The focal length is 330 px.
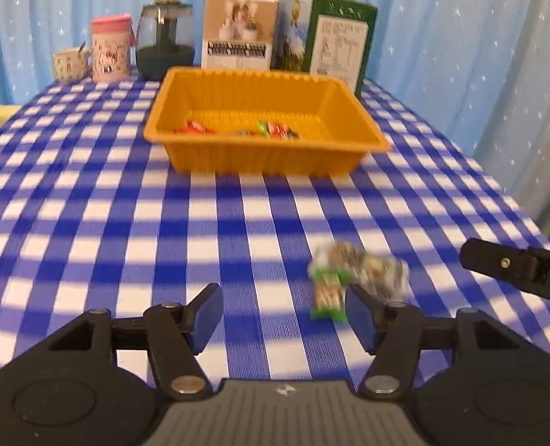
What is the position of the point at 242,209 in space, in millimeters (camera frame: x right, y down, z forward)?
(-33, -14, 336)

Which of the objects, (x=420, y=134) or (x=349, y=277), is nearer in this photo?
(x=349, y=277)

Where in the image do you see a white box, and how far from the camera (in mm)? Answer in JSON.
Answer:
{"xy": [241, 29], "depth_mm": 530}

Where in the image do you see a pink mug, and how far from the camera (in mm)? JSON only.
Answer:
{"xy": [111, 48], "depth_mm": 540}

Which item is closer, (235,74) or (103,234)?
(103,234)

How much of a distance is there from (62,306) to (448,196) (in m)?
0.46

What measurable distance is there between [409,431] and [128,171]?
0.38 metres

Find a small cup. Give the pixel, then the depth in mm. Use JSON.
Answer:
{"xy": [69, 65], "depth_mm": 540}

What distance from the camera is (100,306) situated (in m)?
0.23

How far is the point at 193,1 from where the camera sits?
73.4 centimetres

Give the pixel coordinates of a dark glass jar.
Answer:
(166,40)

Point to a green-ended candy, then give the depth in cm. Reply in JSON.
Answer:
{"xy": [329, 295], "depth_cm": 24.9}

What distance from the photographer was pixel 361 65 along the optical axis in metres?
0.54

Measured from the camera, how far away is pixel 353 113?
424mm

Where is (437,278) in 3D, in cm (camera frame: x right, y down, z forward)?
(15.7, 5.6, 29.3)

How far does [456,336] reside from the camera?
0.255 feet

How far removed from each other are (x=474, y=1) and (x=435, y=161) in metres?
0.62

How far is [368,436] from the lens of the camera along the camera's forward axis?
0.05 metres

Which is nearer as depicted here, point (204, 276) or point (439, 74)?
point (204, 276)

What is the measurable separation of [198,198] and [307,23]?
354mm

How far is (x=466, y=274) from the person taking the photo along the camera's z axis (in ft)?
0.99

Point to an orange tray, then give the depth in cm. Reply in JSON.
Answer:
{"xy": [263, 151], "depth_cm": 35.0}

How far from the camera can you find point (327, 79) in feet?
1.58
